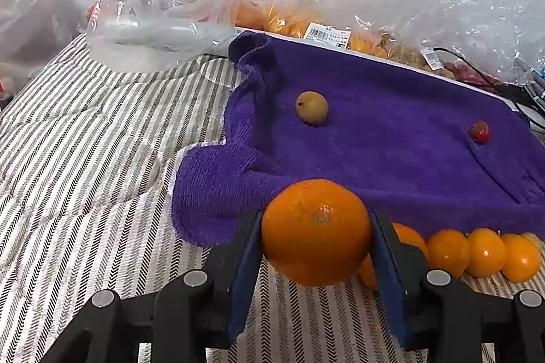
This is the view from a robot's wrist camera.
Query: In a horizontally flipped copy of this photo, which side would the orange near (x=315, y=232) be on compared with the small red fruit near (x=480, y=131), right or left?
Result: right
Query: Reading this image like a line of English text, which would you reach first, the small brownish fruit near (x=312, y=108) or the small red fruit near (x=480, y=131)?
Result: the small brownish fruit
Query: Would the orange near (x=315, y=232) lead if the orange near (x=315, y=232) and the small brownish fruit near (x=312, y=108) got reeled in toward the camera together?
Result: yes
